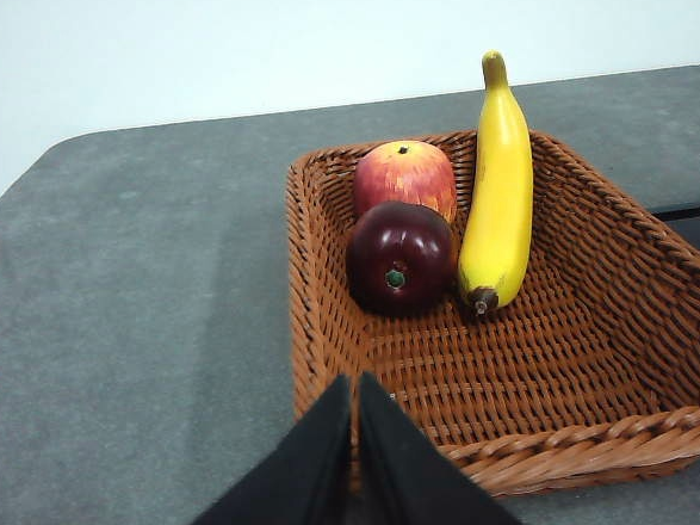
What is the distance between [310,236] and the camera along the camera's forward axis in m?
0.299

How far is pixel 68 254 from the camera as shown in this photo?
1.390 feet

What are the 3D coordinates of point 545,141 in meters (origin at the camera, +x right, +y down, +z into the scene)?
(0.139, -0.086, 0.383)

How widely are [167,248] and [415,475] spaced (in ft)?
1.230

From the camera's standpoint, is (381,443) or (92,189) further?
(92,189)

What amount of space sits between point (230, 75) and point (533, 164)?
1.362 feet

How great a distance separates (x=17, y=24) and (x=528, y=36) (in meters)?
0.596

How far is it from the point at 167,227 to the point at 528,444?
355mm

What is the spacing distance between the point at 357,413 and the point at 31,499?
16.5 cm

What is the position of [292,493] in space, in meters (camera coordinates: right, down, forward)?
(-0.008, 0.032, 0.076)

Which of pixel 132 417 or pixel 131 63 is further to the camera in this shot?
pixel 131 63

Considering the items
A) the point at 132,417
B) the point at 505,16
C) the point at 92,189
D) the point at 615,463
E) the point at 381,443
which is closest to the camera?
the point at 381,443

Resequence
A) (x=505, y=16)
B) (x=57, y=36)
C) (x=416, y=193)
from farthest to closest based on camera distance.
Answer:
1. (x=505, y=16)
2. (x=57, y=36)
3. (x=416, y=193)

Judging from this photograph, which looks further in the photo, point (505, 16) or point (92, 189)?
point (505, 16)

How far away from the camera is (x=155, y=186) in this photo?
52.4cm

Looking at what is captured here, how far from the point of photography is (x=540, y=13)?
2.185 ft

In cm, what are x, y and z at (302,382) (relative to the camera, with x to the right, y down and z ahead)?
(-1.8, 4.6, 20.7)

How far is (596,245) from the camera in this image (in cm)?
31.2

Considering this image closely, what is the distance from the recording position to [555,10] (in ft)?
2.186

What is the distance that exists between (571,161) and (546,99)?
13.44 inches

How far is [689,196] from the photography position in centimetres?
43.1

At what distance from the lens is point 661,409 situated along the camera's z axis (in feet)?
0.813

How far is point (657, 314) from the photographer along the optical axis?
263 mm
